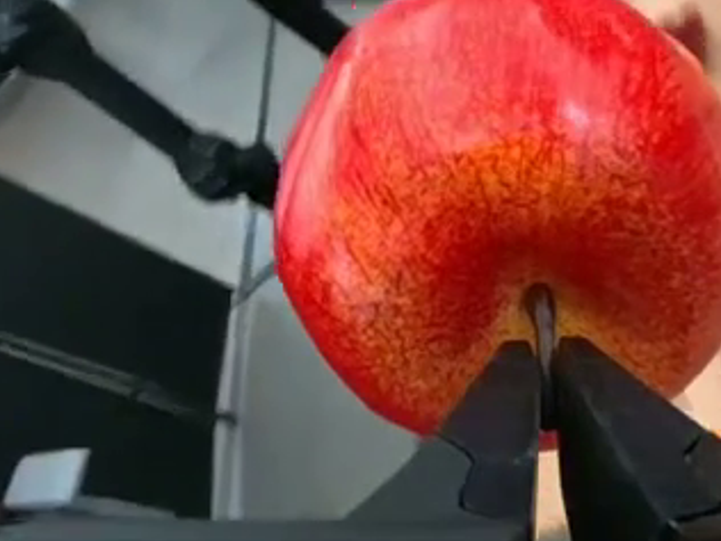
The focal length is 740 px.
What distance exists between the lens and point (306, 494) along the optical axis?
7.007 feet

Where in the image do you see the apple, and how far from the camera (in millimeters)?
(512, 190), 108 millimeters

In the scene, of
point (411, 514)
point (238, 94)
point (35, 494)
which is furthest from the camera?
point (238, 94)

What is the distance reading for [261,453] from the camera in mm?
2389

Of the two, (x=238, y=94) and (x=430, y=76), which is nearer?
(x=430, y=76)

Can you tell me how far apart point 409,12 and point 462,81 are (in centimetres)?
1.7

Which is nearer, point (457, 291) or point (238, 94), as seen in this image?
point (457, 291)

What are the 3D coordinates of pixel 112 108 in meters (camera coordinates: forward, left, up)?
(0.909, 0.286, 0.192)

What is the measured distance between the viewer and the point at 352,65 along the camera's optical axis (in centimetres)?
11.8

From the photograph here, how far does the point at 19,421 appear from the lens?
2182 mm

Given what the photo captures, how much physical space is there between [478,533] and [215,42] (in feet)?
14.77

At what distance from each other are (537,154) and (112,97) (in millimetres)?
875

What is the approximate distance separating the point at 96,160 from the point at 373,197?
506.5cm

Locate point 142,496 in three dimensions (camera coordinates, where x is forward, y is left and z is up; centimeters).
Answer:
(230.2, 62.5, -66.1)

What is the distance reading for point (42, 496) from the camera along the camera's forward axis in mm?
1382

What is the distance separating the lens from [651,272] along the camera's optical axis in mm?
113

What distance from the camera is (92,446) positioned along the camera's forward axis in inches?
89.70

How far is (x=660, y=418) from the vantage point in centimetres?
7.4
